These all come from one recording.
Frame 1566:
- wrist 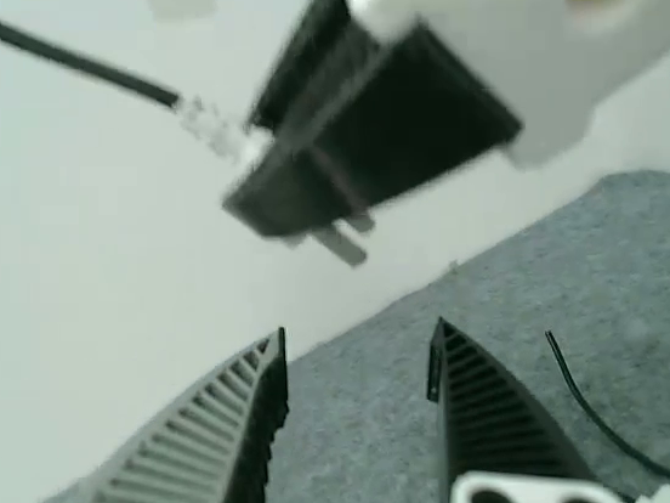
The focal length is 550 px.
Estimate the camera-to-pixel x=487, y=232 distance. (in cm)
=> 67.0 cm
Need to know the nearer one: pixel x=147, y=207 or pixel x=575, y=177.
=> pixel x=147, y=207
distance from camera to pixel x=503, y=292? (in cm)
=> 55.6 cm
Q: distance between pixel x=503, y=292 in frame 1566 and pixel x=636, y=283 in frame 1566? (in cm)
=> 12.0 cm
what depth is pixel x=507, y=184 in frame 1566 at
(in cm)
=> 67.5 cm
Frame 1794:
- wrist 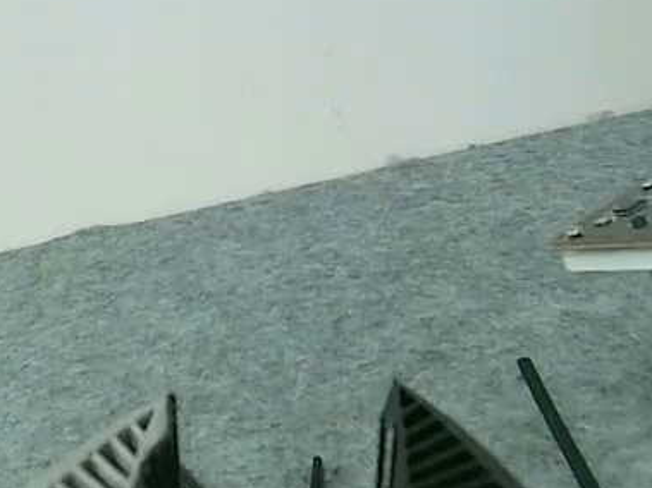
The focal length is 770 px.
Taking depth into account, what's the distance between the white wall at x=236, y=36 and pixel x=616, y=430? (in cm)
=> 26.9 cm
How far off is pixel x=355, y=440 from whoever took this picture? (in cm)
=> 28.0 cm
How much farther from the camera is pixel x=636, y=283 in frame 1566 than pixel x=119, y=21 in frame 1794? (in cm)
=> 9.4 cm
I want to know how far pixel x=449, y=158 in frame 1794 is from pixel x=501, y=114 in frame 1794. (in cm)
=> 4.0 cm
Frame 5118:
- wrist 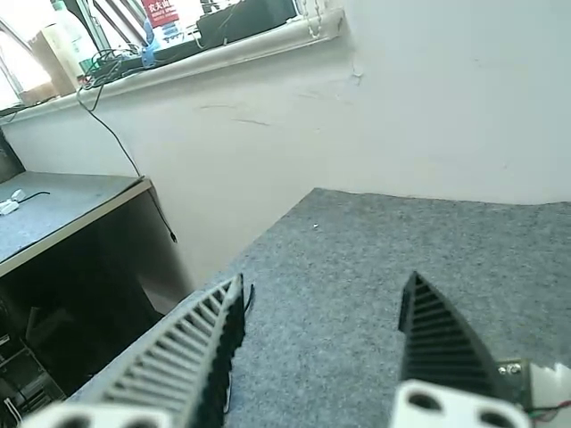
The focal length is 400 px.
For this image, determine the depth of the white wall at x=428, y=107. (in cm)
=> 50.8 cm
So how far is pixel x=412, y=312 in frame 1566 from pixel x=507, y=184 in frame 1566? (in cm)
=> 22.2 cm
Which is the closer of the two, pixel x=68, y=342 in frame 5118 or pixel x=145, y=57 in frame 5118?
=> pixel x=145, y=57 in frame 5118
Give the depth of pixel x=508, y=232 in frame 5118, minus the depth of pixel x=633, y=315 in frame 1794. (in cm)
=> 14.5 cm
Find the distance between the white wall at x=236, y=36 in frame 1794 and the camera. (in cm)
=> 41.4 cm
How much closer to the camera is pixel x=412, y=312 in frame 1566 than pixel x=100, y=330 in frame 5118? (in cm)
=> 84.0 cm
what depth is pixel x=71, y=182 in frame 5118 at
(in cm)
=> 129.7 cm
